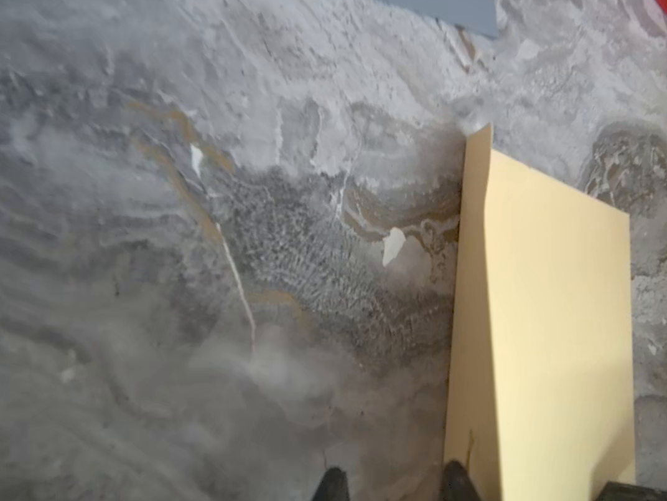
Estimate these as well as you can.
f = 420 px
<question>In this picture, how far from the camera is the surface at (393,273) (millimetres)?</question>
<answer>133 millimetres.</answer>
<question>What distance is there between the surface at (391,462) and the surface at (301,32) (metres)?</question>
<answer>Around 0.125 metres.</answer>
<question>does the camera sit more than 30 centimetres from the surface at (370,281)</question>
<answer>No</answer>
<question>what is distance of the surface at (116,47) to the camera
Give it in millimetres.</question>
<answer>Depth: 111 millimetres.</answer>
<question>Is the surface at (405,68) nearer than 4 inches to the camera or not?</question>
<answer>No</answer>
